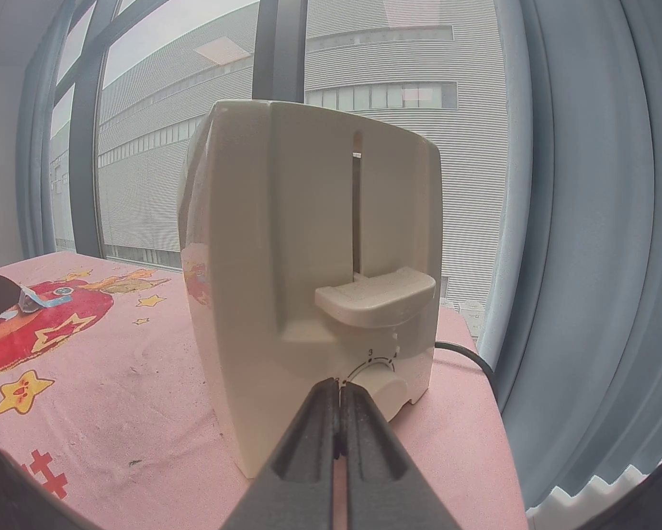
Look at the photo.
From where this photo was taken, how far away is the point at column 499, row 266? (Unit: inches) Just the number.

16.1

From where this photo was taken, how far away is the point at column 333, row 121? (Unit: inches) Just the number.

3.3

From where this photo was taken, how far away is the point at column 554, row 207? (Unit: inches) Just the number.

12.7

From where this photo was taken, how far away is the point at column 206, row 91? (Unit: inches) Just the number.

29.2

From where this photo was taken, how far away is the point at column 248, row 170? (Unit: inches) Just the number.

2.8

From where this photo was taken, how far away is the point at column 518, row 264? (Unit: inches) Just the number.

14.8

